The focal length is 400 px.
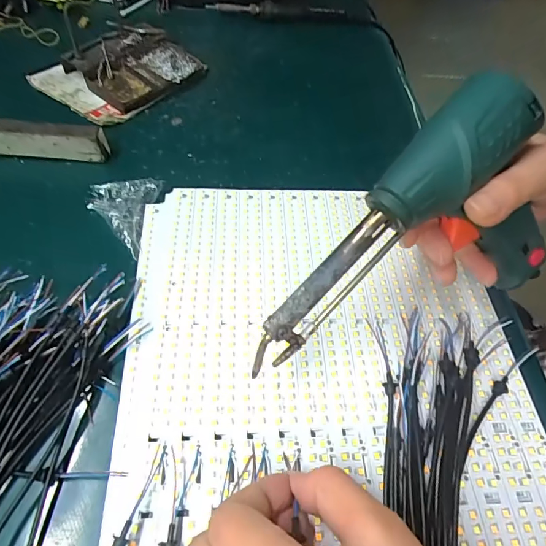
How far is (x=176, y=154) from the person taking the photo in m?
0.384

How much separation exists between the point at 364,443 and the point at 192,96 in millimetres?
381

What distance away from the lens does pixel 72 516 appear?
216 millimetres

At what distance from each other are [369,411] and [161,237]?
0.652ft

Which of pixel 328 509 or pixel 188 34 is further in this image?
pixel 188 34

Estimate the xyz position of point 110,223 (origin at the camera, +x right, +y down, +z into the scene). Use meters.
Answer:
(-0.129, -0.040, 0.320)

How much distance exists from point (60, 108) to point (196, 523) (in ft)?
1.304

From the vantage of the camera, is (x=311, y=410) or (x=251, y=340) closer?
(x=311, y=410)

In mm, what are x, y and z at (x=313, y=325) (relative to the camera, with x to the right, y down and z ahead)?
(22, 29, 220)

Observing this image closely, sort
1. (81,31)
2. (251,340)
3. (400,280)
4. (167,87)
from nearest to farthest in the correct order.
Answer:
(251,340) < (400,280) < (167,87) < (81,31)

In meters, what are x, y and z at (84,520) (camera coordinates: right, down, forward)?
(-0.100, 0.131, 0.214)

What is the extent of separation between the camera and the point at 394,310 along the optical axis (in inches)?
11.02

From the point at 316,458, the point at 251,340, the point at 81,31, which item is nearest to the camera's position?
the point at 316,458

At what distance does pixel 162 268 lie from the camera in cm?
29.4

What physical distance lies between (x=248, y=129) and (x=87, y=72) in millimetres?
174

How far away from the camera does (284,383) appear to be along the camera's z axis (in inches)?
9.67

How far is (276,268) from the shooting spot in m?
0.296

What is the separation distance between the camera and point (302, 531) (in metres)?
0.186

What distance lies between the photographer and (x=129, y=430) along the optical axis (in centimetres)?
23.2

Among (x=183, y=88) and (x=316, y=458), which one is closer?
(x=316, y=458)

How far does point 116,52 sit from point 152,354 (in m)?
0.348

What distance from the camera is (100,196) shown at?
0.340 m

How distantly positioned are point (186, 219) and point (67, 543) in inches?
8.45
